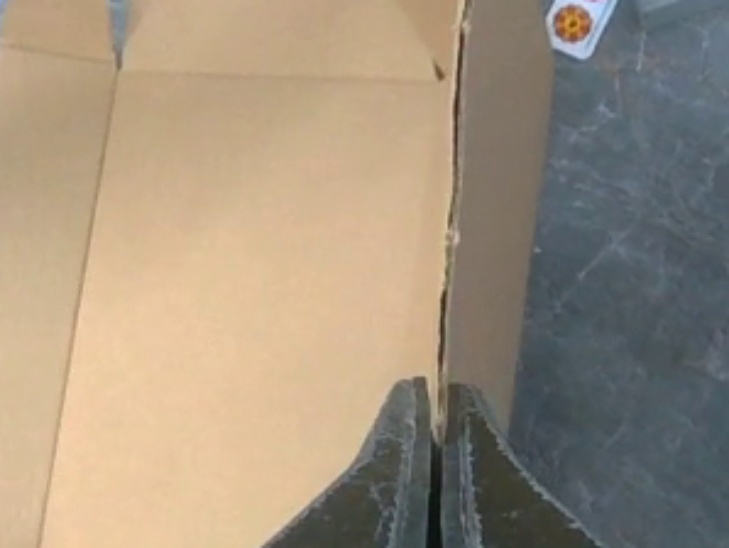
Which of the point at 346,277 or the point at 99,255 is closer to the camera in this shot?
the point at 346,277

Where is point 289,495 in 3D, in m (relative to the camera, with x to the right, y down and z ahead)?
(-0.026, 0.078, 0.343)

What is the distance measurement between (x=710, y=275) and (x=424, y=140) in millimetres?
141

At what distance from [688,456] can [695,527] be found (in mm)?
29

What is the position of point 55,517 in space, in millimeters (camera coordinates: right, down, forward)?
(-115, 91, 369)

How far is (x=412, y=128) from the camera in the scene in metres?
0.349

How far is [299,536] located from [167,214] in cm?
29.3

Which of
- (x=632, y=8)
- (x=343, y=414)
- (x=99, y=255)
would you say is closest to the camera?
(x=343, y=414)

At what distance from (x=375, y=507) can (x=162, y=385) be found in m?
0.276

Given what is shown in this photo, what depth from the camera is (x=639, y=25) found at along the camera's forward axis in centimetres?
41.9

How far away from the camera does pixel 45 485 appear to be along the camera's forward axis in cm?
37.1

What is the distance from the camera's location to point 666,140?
0.407 meters

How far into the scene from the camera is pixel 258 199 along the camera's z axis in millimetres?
360

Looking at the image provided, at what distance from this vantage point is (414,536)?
8.9cm

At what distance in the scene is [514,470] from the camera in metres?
0.105

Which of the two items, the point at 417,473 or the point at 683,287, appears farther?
the point at 683,287

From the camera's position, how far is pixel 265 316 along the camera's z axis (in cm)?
35.3

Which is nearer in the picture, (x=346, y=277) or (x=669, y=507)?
(x=346, y=277)

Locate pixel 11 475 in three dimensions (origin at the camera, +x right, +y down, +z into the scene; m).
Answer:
(-0.134, 0.077, 0.376)

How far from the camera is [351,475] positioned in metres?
0.105

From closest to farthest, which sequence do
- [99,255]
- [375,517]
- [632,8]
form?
1. [375,517]
2. [99,255]
3. [632,8]

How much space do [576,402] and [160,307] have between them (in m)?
0.176

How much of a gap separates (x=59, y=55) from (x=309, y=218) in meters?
0.128
